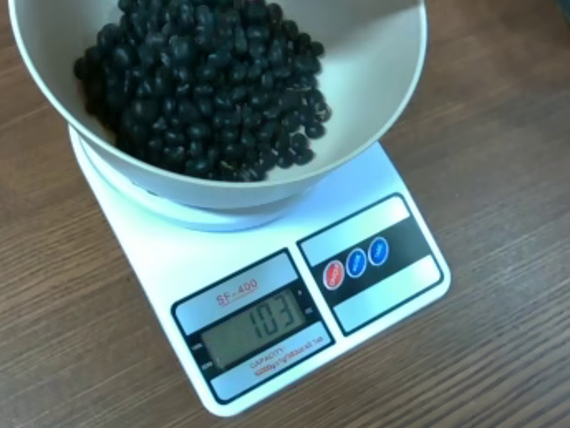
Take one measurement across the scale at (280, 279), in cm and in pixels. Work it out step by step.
Physical size ~ 15.0 cm
Edge pixels: (139, 279), (382, 149)
Apparent size = sqrt((382 - 139)**2 + (279 - 149)**2) = 276 px
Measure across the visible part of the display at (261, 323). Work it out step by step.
Physical size ~ 5.1 cm
Edge pixels: (208, 353), (297, 304)
Apparent size = sqrt((297 - 208)**2 + (353 - 304)**2) = 102 px
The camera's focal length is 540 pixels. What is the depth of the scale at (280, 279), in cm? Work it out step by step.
Depth = focal length * physical size / apparent size = 540 * 15.0 / 276 = 29.3 cm
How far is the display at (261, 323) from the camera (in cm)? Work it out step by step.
Depth = focal length * physical size / apparent size = 540 * 5.1 / 102 = 27.0 cm
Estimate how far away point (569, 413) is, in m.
0.30
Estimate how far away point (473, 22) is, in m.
0.36
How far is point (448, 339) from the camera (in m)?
0.30
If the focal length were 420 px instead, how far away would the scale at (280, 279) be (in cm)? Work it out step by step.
Depth = focal length * physical size / apparent size = 420 * 15.0 / 276 = 22.8 cm
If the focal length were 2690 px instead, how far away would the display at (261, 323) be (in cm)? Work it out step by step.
Depth = focal length * physical size / apparent size = 2690 * 5.1 / 102 = 134.5 cm
